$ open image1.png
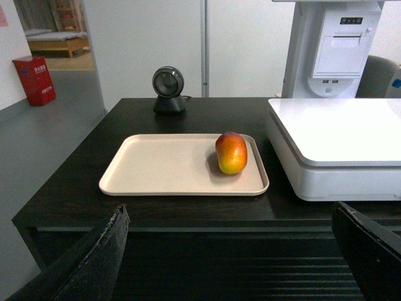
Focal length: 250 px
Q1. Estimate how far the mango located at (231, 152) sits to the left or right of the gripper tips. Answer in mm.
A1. The arm's lateral step to align the jaws with the mango located at (231, 152) is 39 mm right.

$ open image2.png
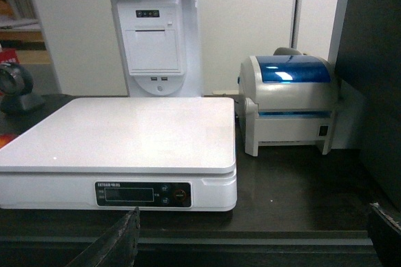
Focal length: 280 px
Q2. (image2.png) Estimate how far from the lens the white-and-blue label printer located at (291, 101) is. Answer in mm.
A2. Along the camera's viewing axis, the white-and-blue label printer located at (291, 101) is 509 mm out.

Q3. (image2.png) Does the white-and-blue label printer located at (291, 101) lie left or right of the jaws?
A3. Compared with the jaws, the white-and-blue label printer located at (291, 101) is off to the right.

